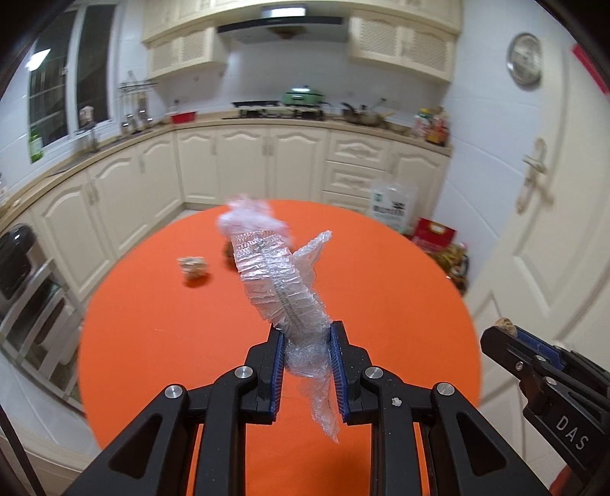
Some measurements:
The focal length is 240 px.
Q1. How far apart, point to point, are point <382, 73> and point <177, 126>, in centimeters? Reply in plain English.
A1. Point <177, 126> lies at a distance from point <382, 73> of about 180.0 cm.

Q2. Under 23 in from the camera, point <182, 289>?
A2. yes

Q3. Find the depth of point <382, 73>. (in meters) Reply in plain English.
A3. Point <382, 73> lies at roughly 1.484 m from the camera.

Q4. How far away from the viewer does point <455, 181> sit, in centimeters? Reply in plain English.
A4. From where the picture was taken, point <455, 181> is about 127.3 cm away.

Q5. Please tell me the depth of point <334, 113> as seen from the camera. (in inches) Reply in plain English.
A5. The z-distance from the camera to point <334, 113> is 64.2 in.

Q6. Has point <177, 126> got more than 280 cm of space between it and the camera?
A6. no

